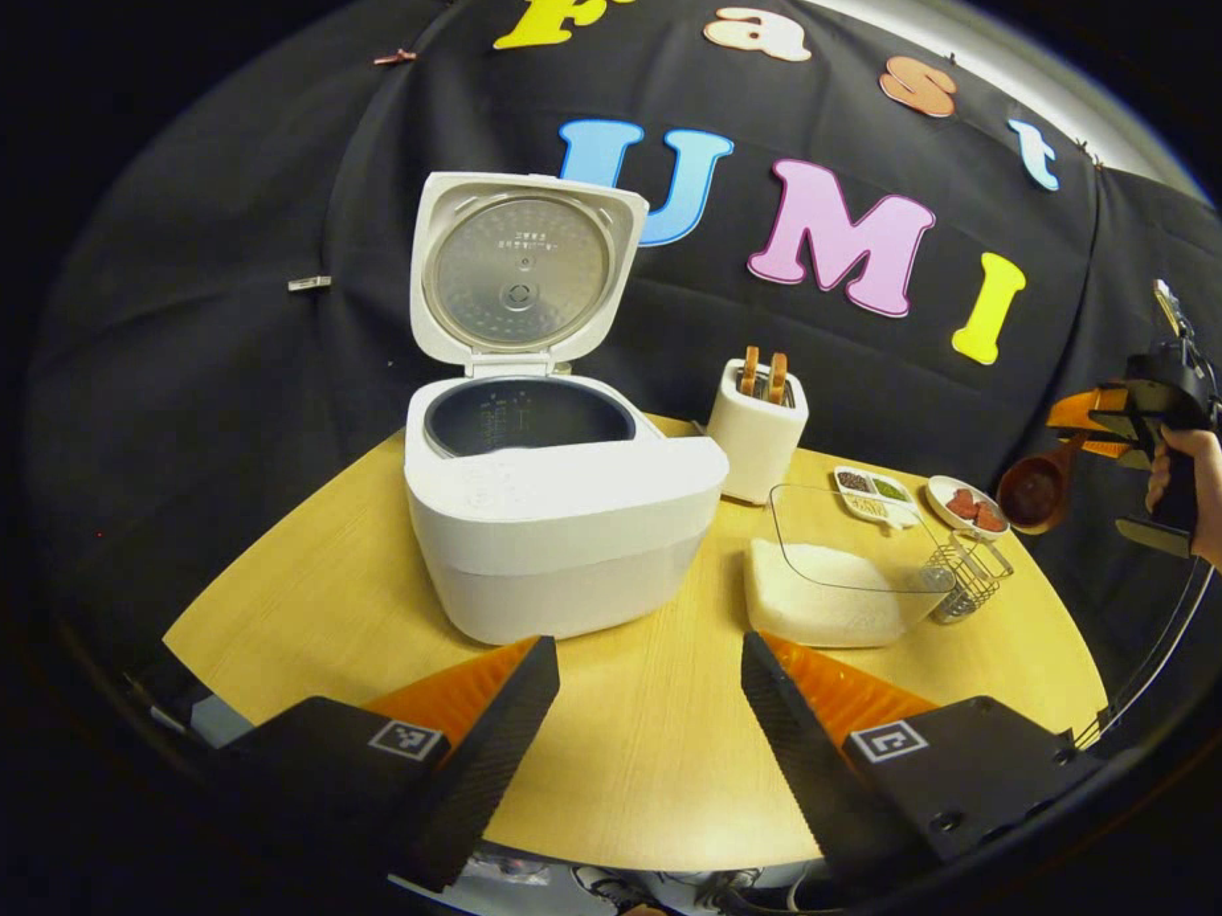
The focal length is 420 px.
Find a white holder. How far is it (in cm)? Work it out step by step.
Position in the image: (756, 426)
Endpoints: (708, 420), (796, 446)
Span in pixels = √((796 − 708)² + (446 − 420)²) = 92 px
Actual span ≈ 12.1 cm
Depth = focal length × actual span / span in pixels = 420 × 12.1 / 92 = 55.2 cm
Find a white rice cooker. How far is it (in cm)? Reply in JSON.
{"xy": [563, 503], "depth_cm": 23.4}
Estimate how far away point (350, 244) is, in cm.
61.4
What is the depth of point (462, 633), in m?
0.32
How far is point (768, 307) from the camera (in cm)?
68.6
